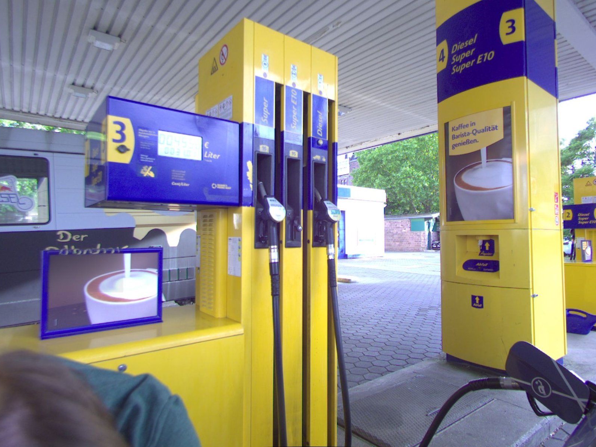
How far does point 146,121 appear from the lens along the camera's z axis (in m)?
1.22

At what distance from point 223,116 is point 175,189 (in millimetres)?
344

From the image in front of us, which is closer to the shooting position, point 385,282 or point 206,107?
point 206,107

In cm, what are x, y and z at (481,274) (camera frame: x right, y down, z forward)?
(746, 198, 1474)

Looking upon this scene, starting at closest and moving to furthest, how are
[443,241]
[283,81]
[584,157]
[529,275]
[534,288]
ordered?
1. [283,81]
2. [443,241]
3. [534,288]
4. [529,275]
5. [584,157]

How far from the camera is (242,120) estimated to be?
5.48 ft

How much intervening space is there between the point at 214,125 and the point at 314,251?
30.9 feet

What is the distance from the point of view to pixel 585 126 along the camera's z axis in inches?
883

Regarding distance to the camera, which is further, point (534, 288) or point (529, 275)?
point (529, 275)

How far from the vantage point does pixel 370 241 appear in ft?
80.6

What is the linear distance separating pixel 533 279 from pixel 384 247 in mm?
12695

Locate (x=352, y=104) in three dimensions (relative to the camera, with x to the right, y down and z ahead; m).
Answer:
(0.27, -0.56, 1.81)

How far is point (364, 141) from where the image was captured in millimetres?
13456

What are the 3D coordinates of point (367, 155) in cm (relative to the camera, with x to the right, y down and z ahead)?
(750, -703, 3925)

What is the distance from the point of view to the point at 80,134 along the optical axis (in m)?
4.84

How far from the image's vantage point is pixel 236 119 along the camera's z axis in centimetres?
163

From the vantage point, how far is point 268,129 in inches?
68.6

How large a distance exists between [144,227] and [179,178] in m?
3.76

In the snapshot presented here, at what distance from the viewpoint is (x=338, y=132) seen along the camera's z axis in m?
2.03

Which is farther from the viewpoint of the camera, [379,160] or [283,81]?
[379,160]

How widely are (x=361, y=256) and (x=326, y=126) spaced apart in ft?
74.1

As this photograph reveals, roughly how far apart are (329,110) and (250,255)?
19974 millimetres

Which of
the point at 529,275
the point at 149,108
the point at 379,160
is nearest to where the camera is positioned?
the point at 149,108
